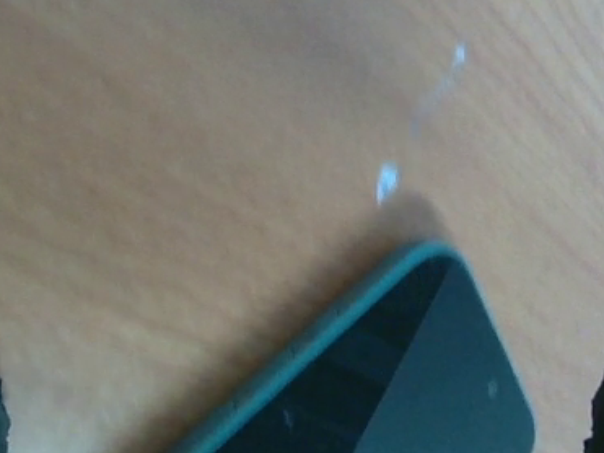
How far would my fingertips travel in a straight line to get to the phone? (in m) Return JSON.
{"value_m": 0.04}
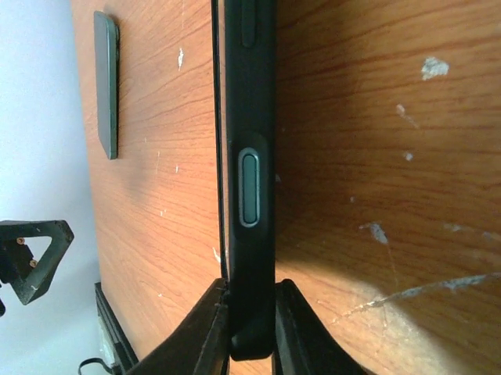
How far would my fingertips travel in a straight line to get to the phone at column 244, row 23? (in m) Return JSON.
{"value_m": 0.07}
